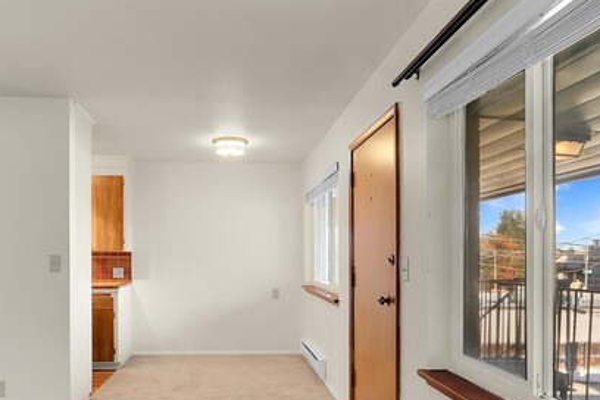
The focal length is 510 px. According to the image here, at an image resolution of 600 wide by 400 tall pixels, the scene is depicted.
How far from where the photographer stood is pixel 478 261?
2.10 m

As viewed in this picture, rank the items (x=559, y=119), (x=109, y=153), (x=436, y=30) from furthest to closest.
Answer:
1. (x=109, y=153)
2. (x=436, y=30)
3. (x=559, y=119)

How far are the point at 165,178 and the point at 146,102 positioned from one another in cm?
251

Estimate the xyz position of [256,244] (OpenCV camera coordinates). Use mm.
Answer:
(-536, 556, 6218)

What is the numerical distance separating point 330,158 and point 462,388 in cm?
294

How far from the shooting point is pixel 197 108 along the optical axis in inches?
154

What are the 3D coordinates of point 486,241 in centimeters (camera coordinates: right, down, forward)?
(74, 17, 205)

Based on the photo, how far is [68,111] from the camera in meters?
3.70

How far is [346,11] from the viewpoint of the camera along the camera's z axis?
237 centimetres

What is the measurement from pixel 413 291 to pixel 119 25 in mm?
1908

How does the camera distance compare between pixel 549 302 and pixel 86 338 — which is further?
pixel 86 338

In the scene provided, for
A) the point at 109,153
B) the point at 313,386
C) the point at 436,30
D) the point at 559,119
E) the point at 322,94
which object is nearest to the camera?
the point at 559,119

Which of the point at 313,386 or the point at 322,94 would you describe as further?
the point at 313,386

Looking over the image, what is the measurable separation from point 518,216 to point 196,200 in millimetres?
4820

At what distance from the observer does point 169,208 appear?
6150 mm

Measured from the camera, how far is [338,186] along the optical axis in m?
4.33

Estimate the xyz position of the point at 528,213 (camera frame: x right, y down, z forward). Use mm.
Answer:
(748, 49, 1698)

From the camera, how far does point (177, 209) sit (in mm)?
6159

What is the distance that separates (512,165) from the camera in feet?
6.17

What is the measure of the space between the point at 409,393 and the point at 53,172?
9.35 ft

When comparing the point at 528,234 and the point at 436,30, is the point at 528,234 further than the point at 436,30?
No

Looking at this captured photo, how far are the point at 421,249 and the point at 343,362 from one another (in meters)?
1.90

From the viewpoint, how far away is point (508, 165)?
1909 mm
